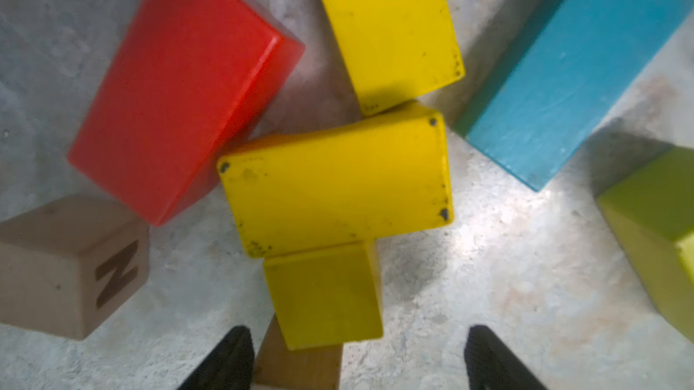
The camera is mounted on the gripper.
> Can you tell whether the small yellow block at pixel column 323, row 283 is broader than 0.05 meters? (yes/no)
No
> Work out how far the small yellow block at pixel column 323, row 283 is from the camera's viewpoint.
About 0.085 meters from the camera.
